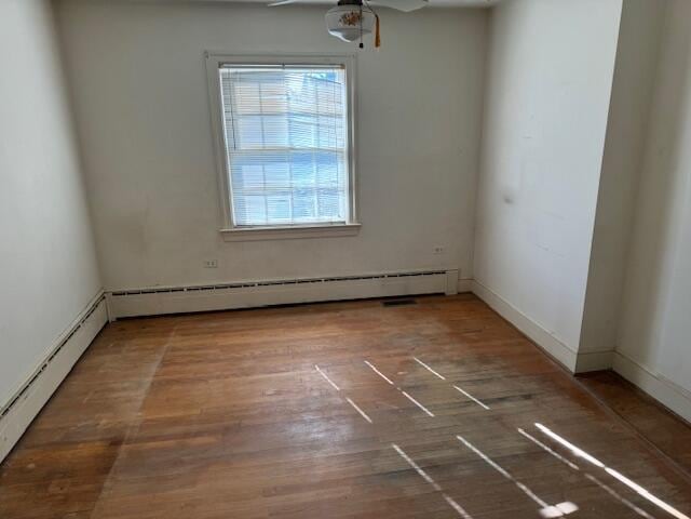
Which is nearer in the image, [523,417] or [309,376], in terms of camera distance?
[523,417]

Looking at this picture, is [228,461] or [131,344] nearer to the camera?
[228,461]

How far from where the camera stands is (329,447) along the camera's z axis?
2.19 metres

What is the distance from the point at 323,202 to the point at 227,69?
136 cm

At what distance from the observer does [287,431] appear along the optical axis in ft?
7.56

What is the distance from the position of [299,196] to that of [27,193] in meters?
1.99

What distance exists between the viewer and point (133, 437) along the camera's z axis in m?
2.28

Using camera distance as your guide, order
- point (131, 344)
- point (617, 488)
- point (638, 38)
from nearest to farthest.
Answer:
point (617, 488) → point (638, 38) → point (131, 344)

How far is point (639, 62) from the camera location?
2344 mm

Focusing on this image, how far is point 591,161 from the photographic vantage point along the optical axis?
8.41 feet

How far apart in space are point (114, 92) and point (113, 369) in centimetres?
215

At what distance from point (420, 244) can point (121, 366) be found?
2.74 metres

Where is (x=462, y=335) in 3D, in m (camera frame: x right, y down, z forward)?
(0.94, 0.61, 3.40)

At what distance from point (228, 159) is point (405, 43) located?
1.82 m

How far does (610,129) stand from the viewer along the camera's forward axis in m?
2.43

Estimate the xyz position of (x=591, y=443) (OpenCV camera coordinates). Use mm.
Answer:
(1262, 946, 2168)

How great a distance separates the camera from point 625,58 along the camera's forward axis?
2.33 meters

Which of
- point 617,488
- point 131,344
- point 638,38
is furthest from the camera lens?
point 131,344

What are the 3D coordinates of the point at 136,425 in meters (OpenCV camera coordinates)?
(-1.18, 0.93, 2.38)

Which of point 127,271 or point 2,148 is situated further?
point 127,271

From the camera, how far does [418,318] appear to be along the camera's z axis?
3727mm

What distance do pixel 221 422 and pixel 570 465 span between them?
1.82 metres

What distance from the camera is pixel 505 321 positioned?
11.9 feet
